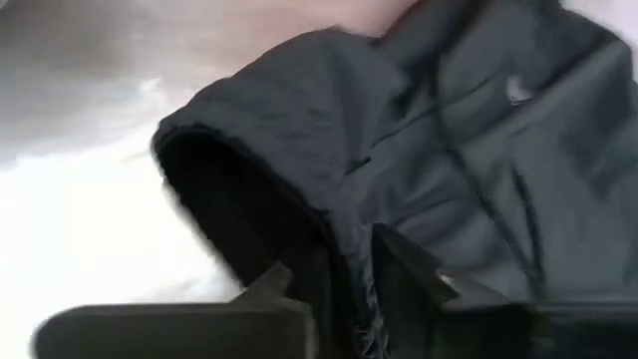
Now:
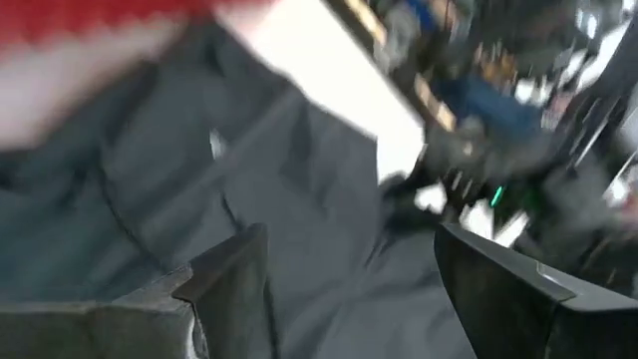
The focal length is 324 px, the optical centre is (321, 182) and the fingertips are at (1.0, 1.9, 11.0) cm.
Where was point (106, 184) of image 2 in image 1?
[436, 98]
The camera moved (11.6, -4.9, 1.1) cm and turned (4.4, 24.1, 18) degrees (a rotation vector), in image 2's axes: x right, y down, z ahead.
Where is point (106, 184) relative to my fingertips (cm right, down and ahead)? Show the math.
Match in image 1: (436, 98)
Lens distortion: small
Without the rotation = (436, 98) rotated by (-4.4, -24.1, -18) degrees = (271, 118)
Parallax in x = 271 - 106 = 165 px
Pixels from centre = 271 - 321 = -50 px
Depth = (focal length * move right - pixels from centre * move ahead) / parallax = (324 * 11.6 - (-50) * 1.1) / 165 = (3758.4 - (-55)) / 165 = 3813.4 / 165 = 23.1 cm
Right of the camera: about -15.5 cm
Down from the camera: about 0.2 cm
From the fingertips = (right, down, depth) - fingertips = (-15.5, 0.2, 23.1) - (1.0, 1.9, 11.0) = (-16.5, -1.7, 12.1) cm
Would the fingertips close on that exact spot? no
